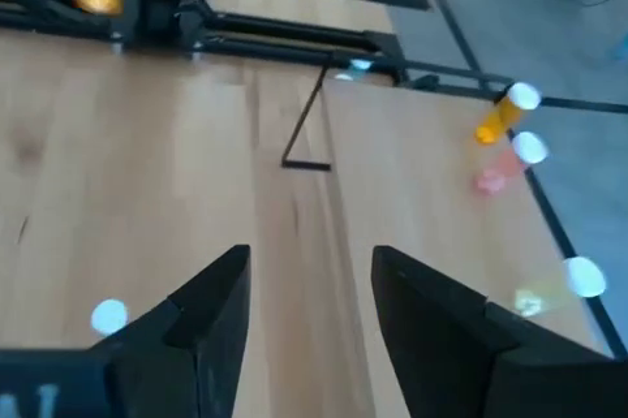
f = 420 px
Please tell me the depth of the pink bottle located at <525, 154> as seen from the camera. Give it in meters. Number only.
0.328
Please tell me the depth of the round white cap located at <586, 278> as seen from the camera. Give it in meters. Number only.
0.271
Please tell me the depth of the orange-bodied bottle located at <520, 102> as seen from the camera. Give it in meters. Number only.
0.365
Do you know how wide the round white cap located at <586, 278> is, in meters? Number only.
0.025
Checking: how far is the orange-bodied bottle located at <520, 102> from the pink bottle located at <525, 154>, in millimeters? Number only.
65
